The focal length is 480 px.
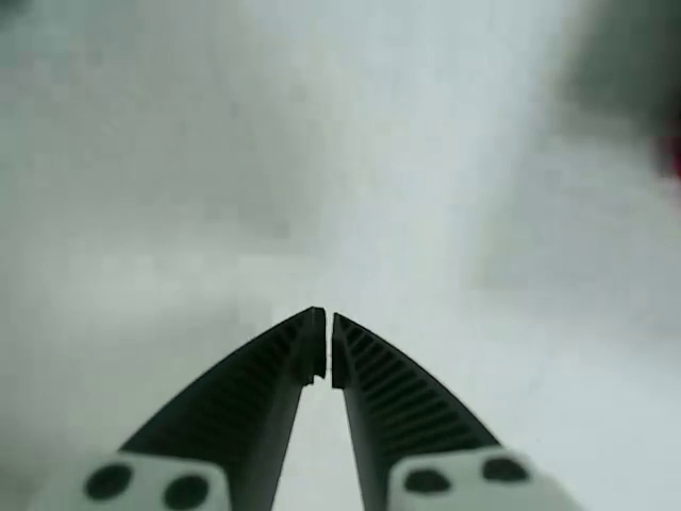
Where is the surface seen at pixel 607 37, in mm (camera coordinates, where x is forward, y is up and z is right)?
(131, 59, 69)

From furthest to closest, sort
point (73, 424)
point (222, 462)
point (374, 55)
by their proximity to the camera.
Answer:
point (73, 424)
point (374, 55)
point (222, 462)

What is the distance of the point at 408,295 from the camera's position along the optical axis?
0.498ft

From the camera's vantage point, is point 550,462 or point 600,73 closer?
point 600,73

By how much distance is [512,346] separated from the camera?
0.158m

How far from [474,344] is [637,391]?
0.197ft

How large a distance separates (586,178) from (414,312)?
65mm

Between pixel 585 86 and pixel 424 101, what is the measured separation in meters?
0.045

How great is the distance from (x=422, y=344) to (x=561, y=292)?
0.047 metres

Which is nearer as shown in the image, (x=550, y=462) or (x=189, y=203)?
(x=189, y=203)

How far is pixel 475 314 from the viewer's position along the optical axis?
154 mm

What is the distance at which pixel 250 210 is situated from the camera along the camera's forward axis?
0.142m

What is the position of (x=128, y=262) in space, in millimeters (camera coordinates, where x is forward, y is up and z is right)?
(146, -2, -68)

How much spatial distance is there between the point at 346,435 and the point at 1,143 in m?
0.138

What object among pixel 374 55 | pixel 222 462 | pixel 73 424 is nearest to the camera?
pixel 222 462

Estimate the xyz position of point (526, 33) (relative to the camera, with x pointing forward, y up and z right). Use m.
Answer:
(0.130, 0.060, 0.047)

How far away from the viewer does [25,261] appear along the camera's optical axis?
14.5 centimetres

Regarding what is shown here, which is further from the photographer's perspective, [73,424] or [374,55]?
[73,424]

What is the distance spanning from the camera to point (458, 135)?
138 millimetres

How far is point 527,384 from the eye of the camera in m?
0.162

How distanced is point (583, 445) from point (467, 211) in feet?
0.314

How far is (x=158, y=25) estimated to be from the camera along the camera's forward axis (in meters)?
0.127

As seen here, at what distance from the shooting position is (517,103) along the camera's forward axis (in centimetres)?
13.5
